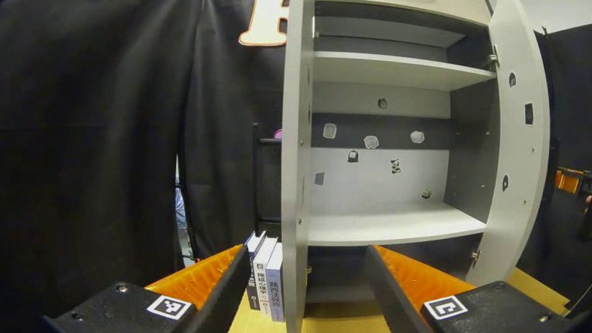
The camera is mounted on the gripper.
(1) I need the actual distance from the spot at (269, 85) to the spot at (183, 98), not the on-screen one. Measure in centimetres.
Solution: 30.2
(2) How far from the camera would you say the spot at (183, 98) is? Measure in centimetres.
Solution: 71.7
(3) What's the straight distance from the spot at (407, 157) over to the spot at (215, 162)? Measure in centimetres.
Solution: 64.5
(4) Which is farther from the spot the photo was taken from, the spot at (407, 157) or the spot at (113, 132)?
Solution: spot at (407, 157)
